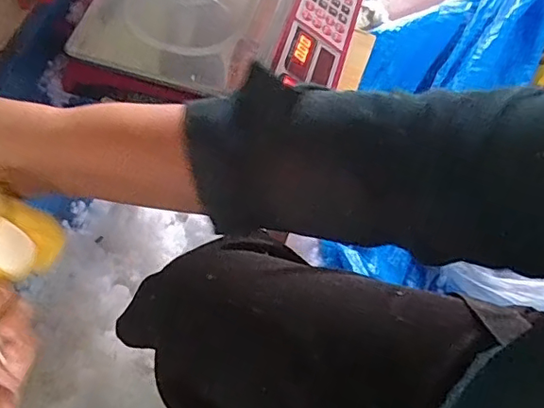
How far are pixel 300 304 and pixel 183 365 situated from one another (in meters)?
0.127

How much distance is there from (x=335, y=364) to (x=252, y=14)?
1.357 feet

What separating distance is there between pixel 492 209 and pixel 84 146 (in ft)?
0.708

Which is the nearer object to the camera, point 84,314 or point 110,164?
point 110,164

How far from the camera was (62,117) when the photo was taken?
278 millimetres

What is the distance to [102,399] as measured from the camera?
0.696 meters

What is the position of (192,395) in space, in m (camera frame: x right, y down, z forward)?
(-0.077, 0.182, 0.511)

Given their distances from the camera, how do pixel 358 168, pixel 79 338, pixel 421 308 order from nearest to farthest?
pixel 358 168 < pixel 421 308 < pixel 79 338

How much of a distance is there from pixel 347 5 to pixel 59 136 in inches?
21.35

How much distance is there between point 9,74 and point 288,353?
0.424 metres

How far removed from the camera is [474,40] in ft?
3.802

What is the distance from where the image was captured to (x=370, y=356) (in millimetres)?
429

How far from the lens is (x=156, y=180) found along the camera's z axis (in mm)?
298

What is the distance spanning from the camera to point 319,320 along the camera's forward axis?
447 mm

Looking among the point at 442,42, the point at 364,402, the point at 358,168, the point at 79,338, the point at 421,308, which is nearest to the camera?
the point at 358,168

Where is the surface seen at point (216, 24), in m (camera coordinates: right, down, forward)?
(-0.066, -0.214, 0.614)

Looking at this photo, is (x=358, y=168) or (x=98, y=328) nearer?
(x=358, y=168)

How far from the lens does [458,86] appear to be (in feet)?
3.660

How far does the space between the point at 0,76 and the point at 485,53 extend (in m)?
0.970

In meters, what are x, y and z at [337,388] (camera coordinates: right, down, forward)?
(0.048, 0.137, 0.411)

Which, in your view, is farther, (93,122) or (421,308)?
(421,308)

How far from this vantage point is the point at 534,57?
1.230 meters

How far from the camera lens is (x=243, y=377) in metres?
0.462
